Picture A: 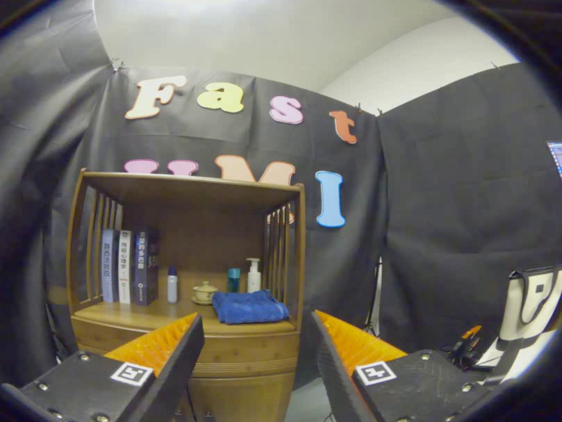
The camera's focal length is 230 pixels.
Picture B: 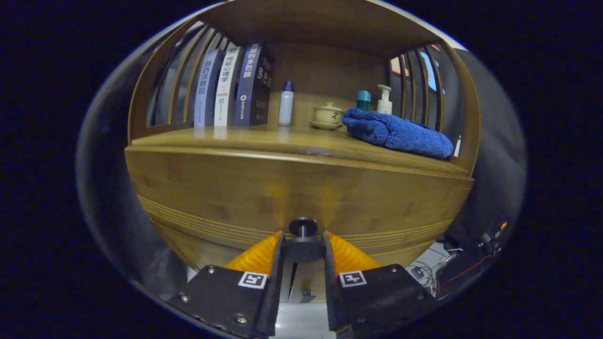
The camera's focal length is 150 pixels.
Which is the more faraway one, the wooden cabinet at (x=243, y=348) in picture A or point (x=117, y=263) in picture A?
Farther: point (x=117, y=263) in picture A
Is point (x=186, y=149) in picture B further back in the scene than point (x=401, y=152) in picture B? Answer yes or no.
No.
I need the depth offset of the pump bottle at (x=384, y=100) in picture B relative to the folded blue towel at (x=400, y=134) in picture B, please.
178 millimetres farther.
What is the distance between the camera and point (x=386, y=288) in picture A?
Depth: 1113 millimetres.
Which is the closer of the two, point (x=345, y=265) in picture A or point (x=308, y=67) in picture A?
Point (x=345, y=265) in picture A is the nearer one.
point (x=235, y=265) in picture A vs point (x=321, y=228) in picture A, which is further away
The more distant is point (x=321, y=228) in picture A.
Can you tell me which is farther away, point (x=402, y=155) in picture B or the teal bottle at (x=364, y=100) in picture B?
The more distant is the teal bottle at (x=364, y=100) in picture B.
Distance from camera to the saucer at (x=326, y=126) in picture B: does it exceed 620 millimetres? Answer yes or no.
No.
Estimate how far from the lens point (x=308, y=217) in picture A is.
1000 millimetres, roughly.
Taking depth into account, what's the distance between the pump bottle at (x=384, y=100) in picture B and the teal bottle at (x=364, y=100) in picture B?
approx 73 millimetres
